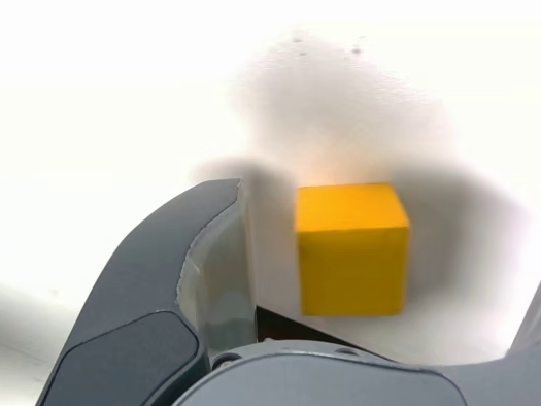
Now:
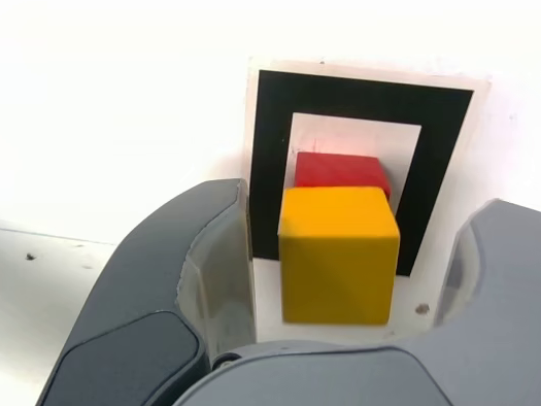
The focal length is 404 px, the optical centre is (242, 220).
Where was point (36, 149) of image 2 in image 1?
[24, 287]
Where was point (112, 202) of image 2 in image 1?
hidden
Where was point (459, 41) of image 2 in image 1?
[410, 336]
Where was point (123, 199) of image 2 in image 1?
hidden
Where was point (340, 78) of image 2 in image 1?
[313, 329]
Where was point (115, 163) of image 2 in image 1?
hidden
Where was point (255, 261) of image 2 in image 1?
out of view
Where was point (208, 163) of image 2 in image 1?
hidden
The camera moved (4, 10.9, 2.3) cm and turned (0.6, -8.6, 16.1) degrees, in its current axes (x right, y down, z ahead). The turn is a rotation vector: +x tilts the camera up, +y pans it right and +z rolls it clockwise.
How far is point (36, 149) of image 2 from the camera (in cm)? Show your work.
In image 1: (24, 287)
Lens distortion: small
Without the rotation = (24, 287) rotated by (-0.6, 8.6, -16.1) degrees = (121, 333)
Parallax in y = 333 − 149 = 184 px
Pixels from centre = 333 − 220 = 113 px
Depth = (focal length × move down − pixels from centre × move ahead) ÷ parallax = (404 × 10.9 − 113 × 2.3) ÷ 184 = (4403.6 − 259.9) ÷ 184 = 4143.7 ÷ 184 = 22.5 cm
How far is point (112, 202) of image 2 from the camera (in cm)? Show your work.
In image 1: hidden, so can't triangulate
Depth ≈ 23.4 cm
